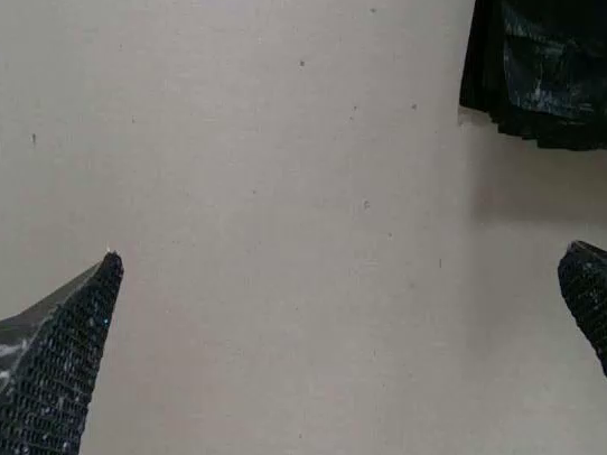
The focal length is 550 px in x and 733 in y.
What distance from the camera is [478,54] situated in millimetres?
493

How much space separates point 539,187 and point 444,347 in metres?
0.16

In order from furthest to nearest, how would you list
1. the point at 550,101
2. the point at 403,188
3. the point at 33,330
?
the point at 403,188 > the point at 550,101 > the point at 33,330

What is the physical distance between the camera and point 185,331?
616 mm

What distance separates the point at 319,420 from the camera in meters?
0.63

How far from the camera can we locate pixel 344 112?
52.6cm

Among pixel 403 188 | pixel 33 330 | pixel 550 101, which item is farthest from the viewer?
pixel 403 188

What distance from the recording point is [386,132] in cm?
52.7

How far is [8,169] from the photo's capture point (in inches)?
22.86

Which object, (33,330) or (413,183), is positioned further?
(413,183)

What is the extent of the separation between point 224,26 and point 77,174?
0.20 m

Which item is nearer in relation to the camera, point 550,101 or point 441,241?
point 550,101

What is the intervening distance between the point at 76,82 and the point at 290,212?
0.24 meters

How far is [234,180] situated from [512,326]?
0.31 metres

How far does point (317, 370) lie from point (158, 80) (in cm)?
28.9

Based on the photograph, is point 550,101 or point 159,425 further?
point 159,425

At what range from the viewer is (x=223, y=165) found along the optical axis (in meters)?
0.55

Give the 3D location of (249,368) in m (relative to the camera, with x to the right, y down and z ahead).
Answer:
(-0.062, 0.120, 0.621)

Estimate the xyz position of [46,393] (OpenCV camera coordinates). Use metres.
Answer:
(-0.046, 0.022, 0.097)

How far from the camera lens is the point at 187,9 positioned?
20.31 inches

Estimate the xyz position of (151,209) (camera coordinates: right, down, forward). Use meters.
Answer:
(-0.161, -0.014, 0.576)

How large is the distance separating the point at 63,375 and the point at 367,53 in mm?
443

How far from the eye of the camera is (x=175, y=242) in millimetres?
585
